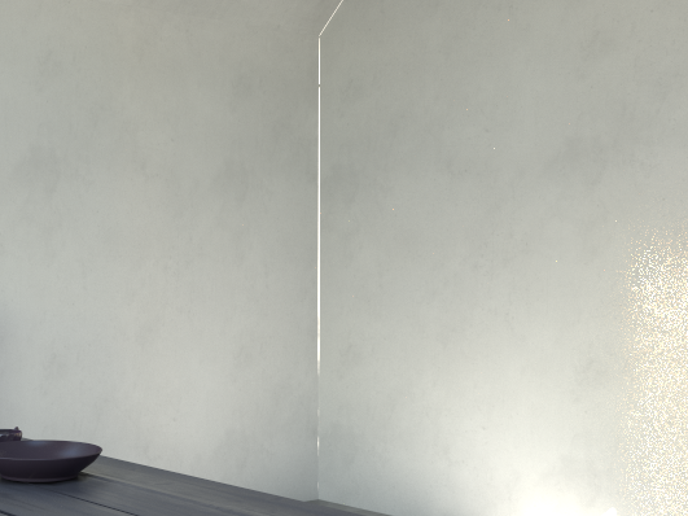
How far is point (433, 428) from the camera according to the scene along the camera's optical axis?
17.8 feet

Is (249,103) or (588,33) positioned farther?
(249,103)

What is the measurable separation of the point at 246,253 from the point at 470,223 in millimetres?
1056

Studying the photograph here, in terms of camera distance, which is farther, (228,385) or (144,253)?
(228,385)

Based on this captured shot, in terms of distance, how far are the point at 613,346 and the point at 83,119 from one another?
236 cm

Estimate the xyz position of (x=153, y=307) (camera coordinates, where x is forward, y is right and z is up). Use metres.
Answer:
(5.15, -0.86, -0.22)

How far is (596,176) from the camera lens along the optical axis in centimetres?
489

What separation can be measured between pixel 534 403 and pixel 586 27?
154 centimetres

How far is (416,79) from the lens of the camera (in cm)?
552

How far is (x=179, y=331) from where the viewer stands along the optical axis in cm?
526

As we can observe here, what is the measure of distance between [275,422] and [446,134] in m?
1.60

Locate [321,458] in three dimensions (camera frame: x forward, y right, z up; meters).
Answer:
(5.89, -0.12, -1.03)

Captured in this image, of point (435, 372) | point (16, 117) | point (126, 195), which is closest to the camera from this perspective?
point (16, 117)

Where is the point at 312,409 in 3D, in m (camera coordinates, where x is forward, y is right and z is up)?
(5.89, -0.16, -0.77)

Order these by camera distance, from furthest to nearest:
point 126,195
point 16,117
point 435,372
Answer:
1. point 435,372
2. point 126,195
3. point 16,117

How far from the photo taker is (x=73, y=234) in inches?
191

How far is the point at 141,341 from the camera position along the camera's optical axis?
16.7ft

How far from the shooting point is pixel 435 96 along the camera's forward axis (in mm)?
5437

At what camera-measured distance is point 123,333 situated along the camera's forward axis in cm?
503

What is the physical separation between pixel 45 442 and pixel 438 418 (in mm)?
3500

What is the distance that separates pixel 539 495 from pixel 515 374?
1.72ft

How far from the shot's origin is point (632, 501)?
4740 mm
